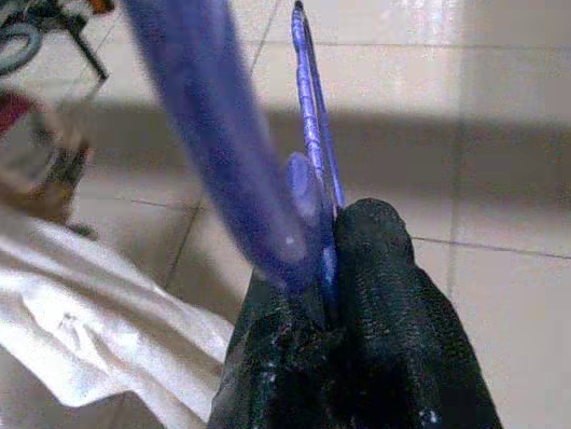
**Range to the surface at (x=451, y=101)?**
93.4 cm

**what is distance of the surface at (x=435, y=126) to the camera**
90.5 cm

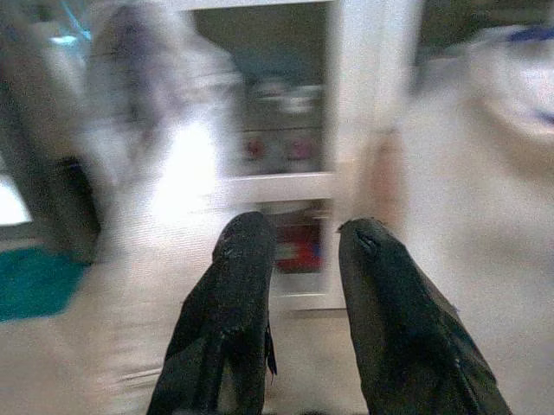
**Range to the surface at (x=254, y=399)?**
7.1 cm

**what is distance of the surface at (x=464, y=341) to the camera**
6.2 cm

